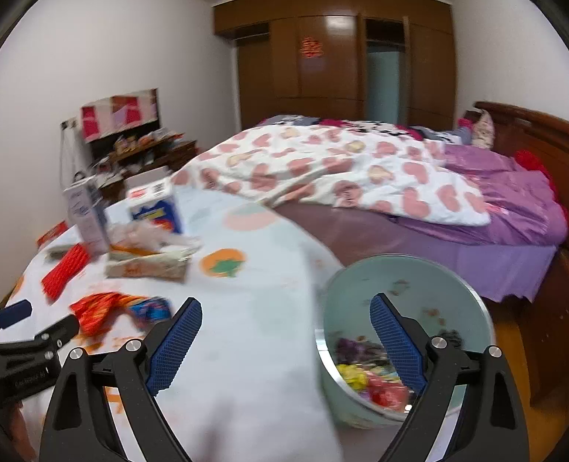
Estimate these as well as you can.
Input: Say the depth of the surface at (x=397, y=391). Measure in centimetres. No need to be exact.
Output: 24 centimetres
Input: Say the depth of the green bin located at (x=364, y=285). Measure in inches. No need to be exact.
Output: 12 inches
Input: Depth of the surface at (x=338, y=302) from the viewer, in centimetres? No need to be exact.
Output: 29 centimetres
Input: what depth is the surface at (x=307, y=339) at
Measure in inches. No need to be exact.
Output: 7 inches
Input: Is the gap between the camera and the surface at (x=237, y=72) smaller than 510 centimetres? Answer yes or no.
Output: yes
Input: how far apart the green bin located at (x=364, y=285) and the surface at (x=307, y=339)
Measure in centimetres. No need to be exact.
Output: 16 centimetres
